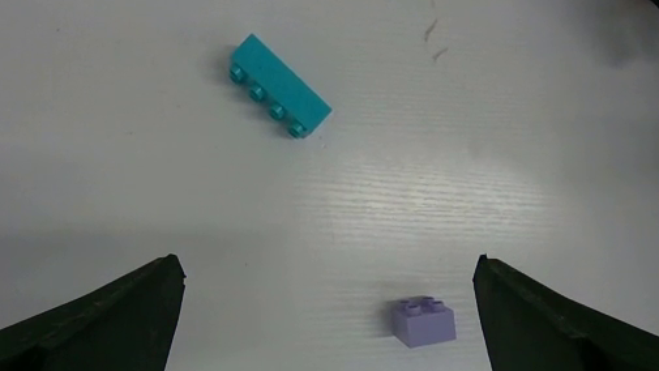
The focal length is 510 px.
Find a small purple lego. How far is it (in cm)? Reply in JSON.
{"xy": [420, 322], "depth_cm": 31.7}
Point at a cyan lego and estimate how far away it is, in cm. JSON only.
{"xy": [275, 86], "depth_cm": 29.6}
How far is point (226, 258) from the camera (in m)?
0.319
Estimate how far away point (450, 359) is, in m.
0.352
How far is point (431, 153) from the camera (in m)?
0.348
